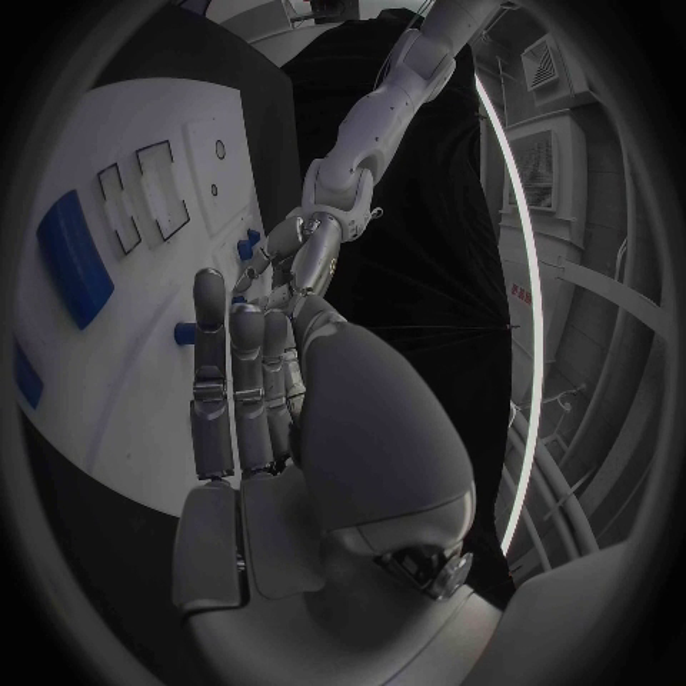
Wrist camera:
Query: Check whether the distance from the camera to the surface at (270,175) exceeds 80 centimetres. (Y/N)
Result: N
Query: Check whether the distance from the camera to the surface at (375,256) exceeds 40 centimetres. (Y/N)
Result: Y
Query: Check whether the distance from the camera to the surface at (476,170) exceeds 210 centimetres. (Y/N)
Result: N
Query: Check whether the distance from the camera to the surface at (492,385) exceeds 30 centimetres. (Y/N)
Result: Y
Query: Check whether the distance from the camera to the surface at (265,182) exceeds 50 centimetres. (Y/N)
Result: N
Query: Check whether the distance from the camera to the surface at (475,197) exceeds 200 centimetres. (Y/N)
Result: N
